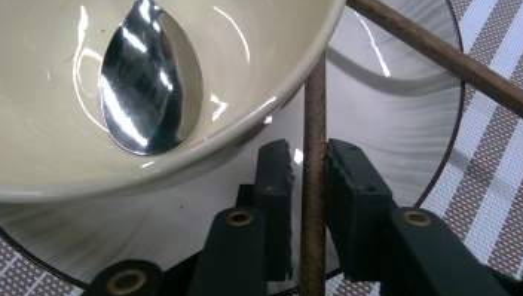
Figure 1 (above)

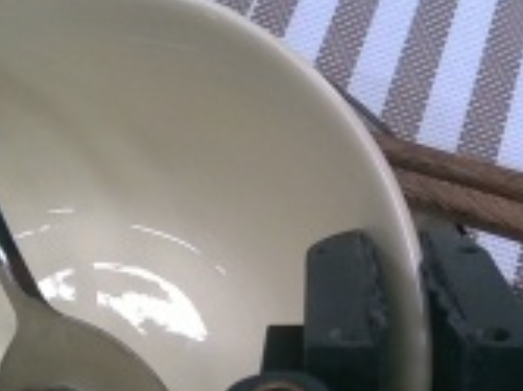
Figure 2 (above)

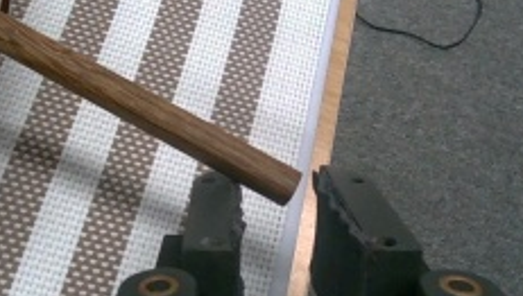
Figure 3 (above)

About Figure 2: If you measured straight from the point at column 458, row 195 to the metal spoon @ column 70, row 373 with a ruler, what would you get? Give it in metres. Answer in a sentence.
In the real scene, the point at column 458, row 195 and the metal spoon @ column 70, row 373 are separated by 0.083 m, point to point.
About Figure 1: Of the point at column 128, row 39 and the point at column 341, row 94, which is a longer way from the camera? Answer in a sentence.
Comparing the point at column 128, row 39 with the point at column 341, row 94, the object at greater depth is the point at column 341, row 94.
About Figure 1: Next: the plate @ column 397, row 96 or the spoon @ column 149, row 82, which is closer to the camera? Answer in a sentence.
Depth-wise, of the plate @ column 397, row 96 and the spoon @ column 149, row 82, the nearer is the spoon.
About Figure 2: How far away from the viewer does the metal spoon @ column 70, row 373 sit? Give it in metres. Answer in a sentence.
The z-distance from the camera to the metal spoon @ column 70, row 373 is 0.136 m.
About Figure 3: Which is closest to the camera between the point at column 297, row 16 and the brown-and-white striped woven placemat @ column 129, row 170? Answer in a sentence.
In the depth comparison of the point at column 297, row 16 and the brown-and-white striped woven placemat @ column 129, row 170, the closer one is the brown-and-white striped woven placemat @ column 129, row 170.
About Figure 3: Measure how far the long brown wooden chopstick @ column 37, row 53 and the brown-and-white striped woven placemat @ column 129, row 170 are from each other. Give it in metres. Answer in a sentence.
The 3D distance between the long brown wooden chopstick @ column 37, row 53 and the brown-and-white striped woven placemat @ column 129, row 170 comes to 0.048 m.
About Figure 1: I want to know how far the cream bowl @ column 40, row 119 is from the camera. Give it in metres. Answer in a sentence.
Along the camera's viewing axis, the cream bowl @ column 40, row 119 is 0.111 m out.
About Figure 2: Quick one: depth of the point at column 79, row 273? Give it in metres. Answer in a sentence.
The estimated depth of the point at column 79, row 273 from the camera is 0.151 m.
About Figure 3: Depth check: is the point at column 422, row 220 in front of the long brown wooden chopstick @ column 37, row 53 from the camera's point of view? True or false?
false
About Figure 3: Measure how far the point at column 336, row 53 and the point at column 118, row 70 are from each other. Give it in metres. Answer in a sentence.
The segment joining the point at column 336, row 53 and the point at column 118, row 70 has a length of 0.078 m.
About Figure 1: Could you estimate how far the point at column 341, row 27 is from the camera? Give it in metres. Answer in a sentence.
The camera is separated from the point at column 341, row 27 by 0.143 m.
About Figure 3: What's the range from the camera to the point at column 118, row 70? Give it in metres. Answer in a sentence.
The distance from the camera to the point at column 118, row 70 comes out to 0.133 m.
